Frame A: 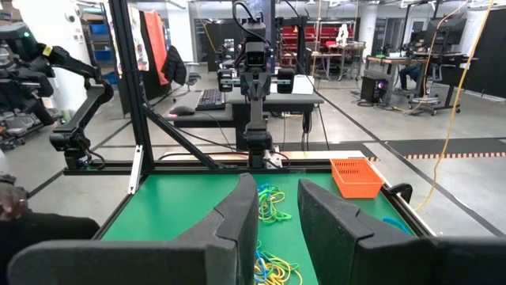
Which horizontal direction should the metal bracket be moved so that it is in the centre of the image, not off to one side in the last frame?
Right.
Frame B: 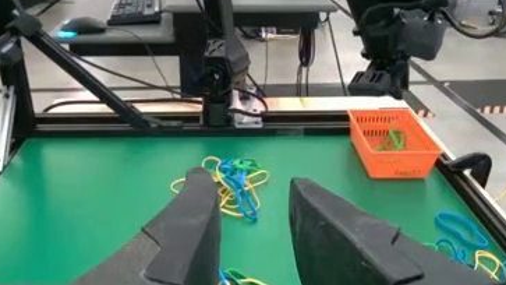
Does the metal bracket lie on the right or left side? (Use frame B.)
Left.
